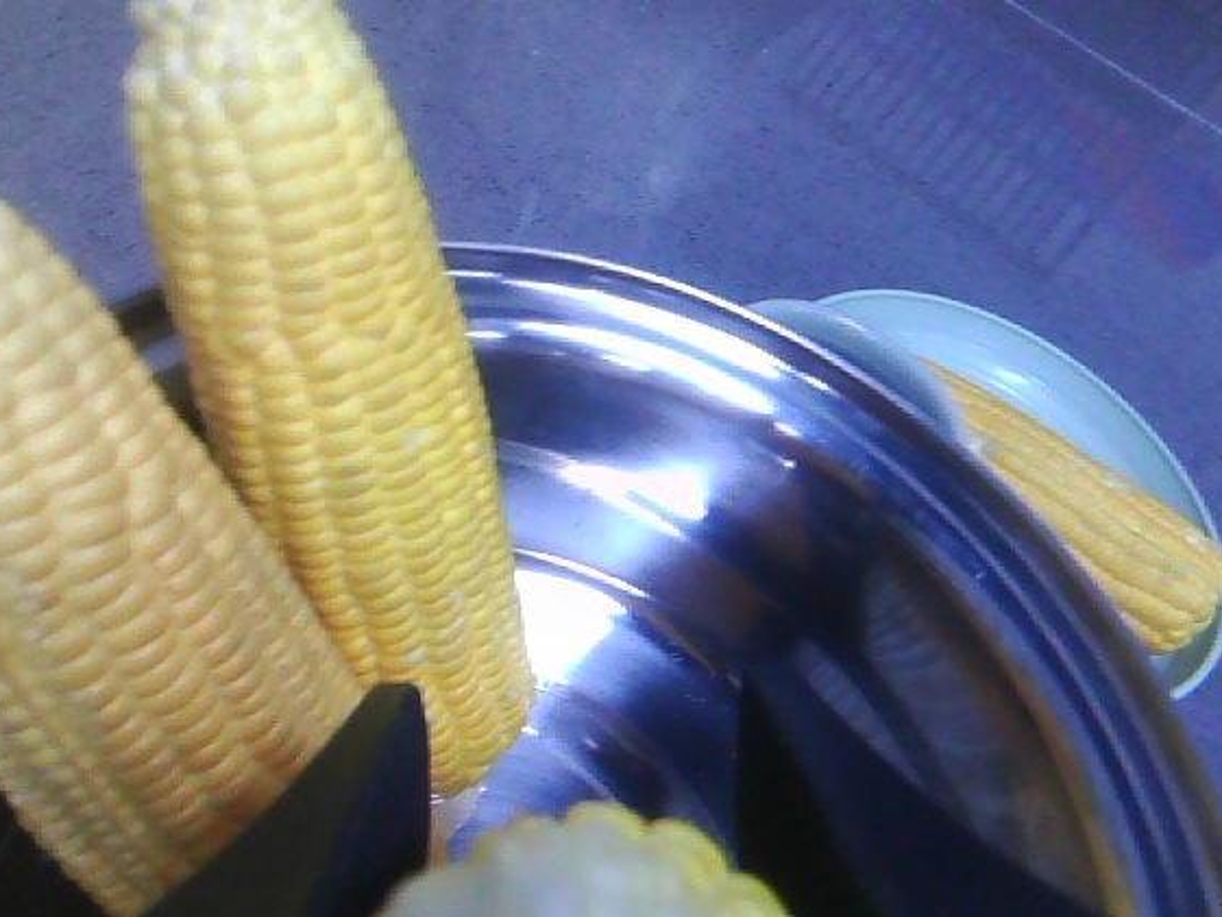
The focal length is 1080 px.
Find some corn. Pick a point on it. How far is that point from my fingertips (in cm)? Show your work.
Where the fingertips would meet: pixel (577, 748), depth ≈ 12.0 cm
Corn: pixel (310, 288), depth ≈ 16.0 cm
Forward = object depth - fingertip depth = 16.0 - 12.0 = 4.0 cm
Right of the fingertips ≈ -3.9 cm
Down from the fingertips ≈ -5.8 cm
Distance = √(forward² + right² + down²) = √(4.0² + (-3.9)² + (-5.8)²) = 8.1 cm
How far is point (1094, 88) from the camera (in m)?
0.751
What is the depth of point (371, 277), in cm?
16.4
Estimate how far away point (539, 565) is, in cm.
27.5
